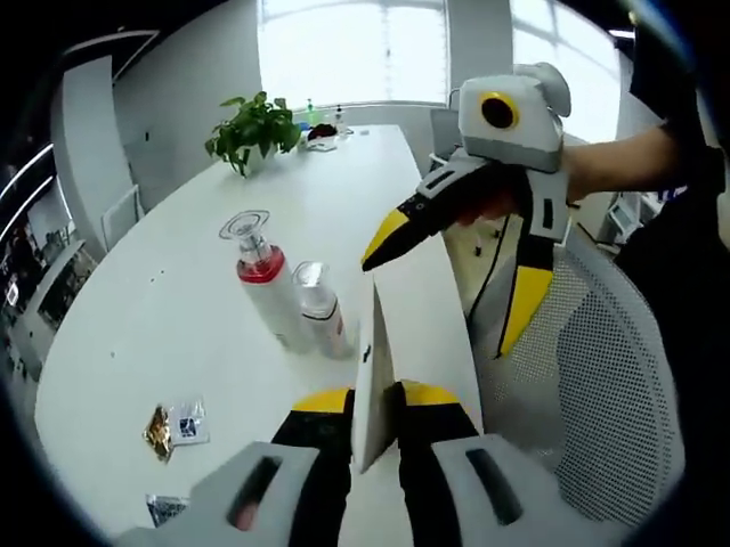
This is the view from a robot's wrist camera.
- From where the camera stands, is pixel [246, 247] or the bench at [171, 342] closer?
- Between the bench at [171, 342] and pixel [246, 247], the nearer to the camera turns out to be pixel [246, 247].
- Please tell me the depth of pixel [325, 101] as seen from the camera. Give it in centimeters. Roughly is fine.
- Pixel [325, 101] sits 186 centimeters from the camera.
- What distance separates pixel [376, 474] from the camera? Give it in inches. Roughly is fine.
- In this image, the depth of pixel [376, 474] is roughly 6 inches.
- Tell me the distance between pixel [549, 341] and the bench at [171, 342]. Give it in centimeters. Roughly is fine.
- The distance of pixel [549, 341] from the bench at [171, 342] is about 50 centimeters.
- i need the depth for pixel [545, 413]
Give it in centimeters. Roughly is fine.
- The camera sees pixel [545, 413] at a depth of 18 centimeters.
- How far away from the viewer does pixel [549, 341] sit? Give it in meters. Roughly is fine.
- Measured from the camera, pixel [549, 341] is 0.20 meters away.
